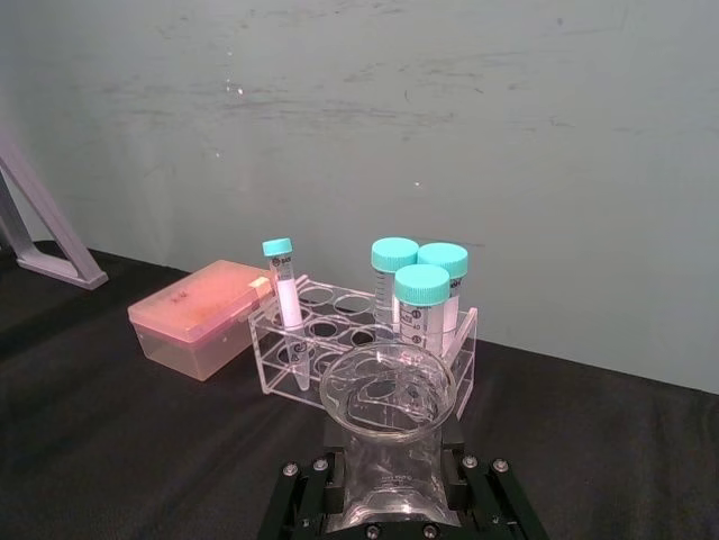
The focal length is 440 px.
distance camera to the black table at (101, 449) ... 319 mm
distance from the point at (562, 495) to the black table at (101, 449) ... 317 mm
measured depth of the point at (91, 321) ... 477 mm
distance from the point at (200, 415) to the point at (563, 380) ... 287 mm
